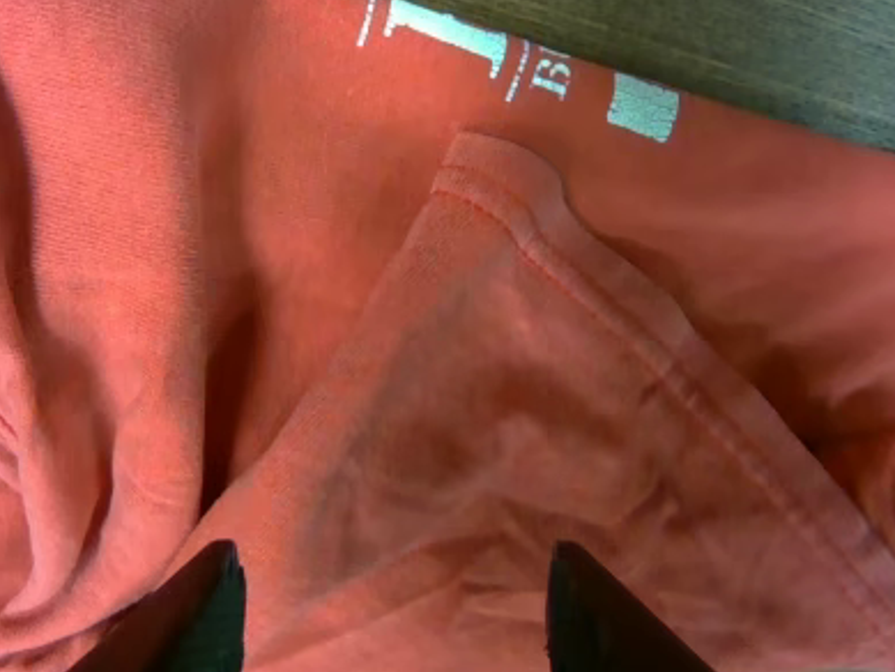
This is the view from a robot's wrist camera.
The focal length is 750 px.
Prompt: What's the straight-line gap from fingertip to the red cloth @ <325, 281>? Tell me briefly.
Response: approx 7.1cm

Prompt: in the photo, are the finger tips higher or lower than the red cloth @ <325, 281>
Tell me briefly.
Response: In the photo, the finger tips appear lower than the red cloth @ <325, 281>.

